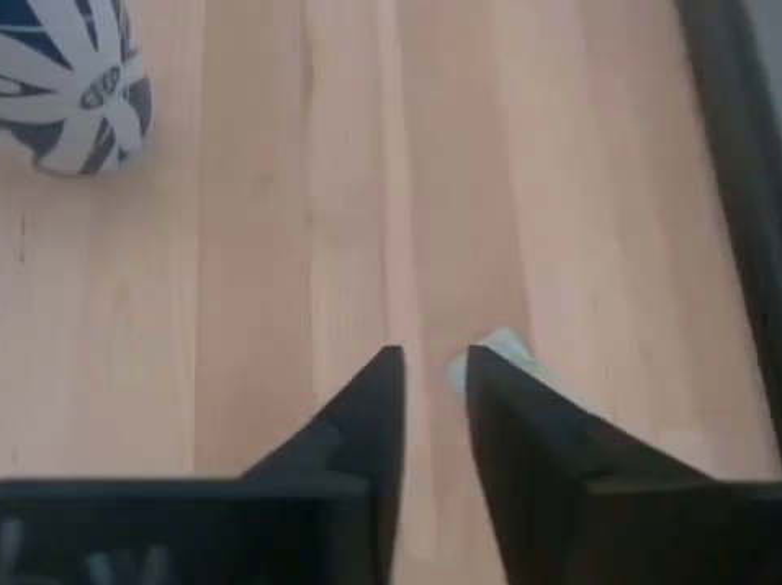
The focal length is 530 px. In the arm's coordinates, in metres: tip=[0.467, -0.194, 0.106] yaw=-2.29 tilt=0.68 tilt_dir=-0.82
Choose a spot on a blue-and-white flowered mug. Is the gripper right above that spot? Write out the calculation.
Blue-and-white flowered mug: pixel (26, 64)
Where the gripper would land: (381, 424)
Offset right in the image ≈ -0.113 m
Offset up in the image ≈ 0.098 m
Image right, in the arm's axes = (cos(yaw), sin(yaw)) = (cos(-2.29), sin(-2.29)) = (-0.659, -0.752)
Image up, in the arm's axes = (-sin(yaw), cos(yaw)) = (0.752, -0.659)
Move = offset right × image right + offset up × image up = -0.113 × (-0.659, -0.752) + 0.098 × (0.752, -0.659) = (0.148, 0.020) m
Goal = tip + move = (0.467, -0.194) + (0.148, 0.020) = (0.615, -0.174) m
Distance to move = √(0.148² + 0.020²) = 0.149 m
Lined up (within 0.02 m)? 0.149 ≥ 0.02, so no
